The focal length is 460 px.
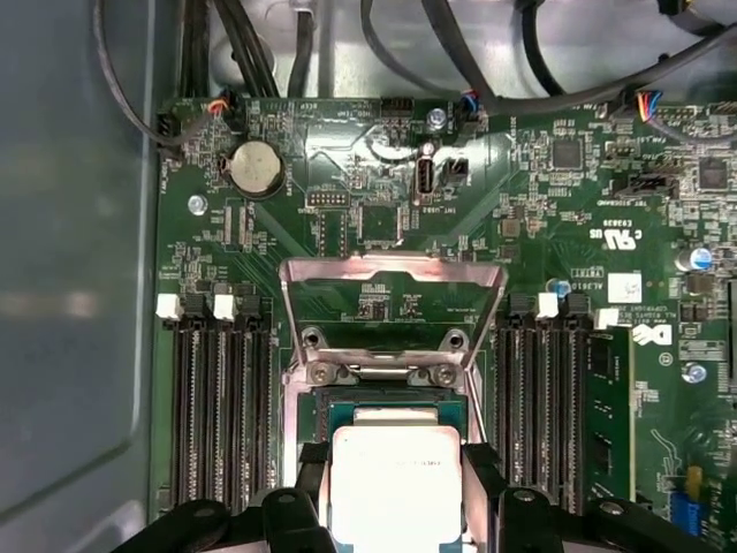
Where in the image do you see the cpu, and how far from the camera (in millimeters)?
[394,485], 144 millimeters

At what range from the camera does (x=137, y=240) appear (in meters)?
0.172

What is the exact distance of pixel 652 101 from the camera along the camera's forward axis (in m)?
0.160

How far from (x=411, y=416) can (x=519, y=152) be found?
11.0 centimetres

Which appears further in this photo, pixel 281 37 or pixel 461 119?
pixel 281 37

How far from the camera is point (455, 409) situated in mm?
151

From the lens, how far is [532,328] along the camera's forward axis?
0.172 metres

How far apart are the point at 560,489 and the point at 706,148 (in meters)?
0.146

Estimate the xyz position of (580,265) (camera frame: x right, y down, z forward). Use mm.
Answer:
(83, -7, 178)

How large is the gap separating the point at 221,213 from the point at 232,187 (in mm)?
11

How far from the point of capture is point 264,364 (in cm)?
17.5

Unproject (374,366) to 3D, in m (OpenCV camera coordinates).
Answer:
(0.002, 0.032, 0.171)

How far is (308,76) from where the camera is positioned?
0.651 feet

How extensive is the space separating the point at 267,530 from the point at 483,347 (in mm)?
110

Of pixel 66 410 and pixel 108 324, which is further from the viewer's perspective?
pixel 108 324

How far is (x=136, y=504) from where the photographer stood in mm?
171

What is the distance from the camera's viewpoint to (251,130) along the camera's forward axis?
0.597ft

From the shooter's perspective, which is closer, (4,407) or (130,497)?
(4,407)
